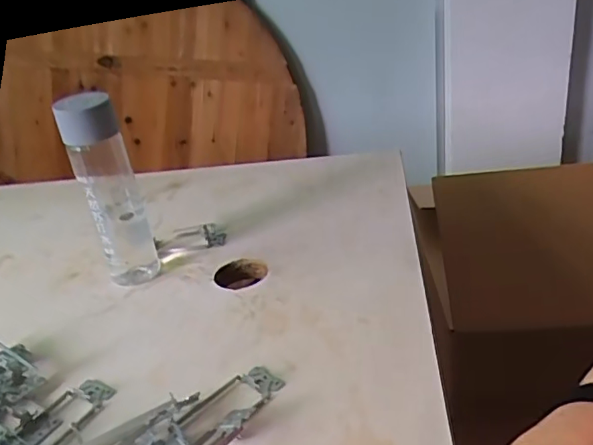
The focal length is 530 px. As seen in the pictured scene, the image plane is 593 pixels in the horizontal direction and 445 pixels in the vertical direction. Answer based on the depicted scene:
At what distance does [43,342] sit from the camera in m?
0.508

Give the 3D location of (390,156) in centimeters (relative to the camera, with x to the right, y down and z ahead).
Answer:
(14.8, -10.3, 83.3)

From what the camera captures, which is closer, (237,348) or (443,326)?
(237,348)

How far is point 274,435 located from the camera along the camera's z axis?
1.258 feet

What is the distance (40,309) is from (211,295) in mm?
187

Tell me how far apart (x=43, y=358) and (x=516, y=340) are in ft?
2.396

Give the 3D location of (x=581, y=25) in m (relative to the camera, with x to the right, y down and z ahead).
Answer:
(0.662, -0.457, 1.239)

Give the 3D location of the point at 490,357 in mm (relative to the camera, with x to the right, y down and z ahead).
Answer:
(330, 230, 910)

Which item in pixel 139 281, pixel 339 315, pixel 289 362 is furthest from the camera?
pixel 139 281

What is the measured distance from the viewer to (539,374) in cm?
91.7

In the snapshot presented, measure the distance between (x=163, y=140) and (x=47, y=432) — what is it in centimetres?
118.5

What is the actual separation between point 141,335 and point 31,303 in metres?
0.160

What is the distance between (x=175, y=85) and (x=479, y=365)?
104.0 cm

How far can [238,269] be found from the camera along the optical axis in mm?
607

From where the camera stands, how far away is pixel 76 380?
467 mm

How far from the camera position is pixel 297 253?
0.594m

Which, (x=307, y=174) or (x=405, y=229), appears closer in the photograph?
(x=405, y=229)

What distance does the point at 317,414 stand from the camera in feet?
1.292

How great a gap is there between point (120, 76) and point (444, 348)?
1.074 m

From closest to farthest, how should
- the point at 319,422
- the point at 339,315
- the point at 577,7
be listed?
the point at 319,422 → the point at 339,315 → the point at 577,7

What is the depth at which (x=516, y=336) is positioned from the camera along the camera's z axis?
894 mm

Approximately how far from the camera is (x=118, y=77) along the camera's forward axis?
1.425 meters
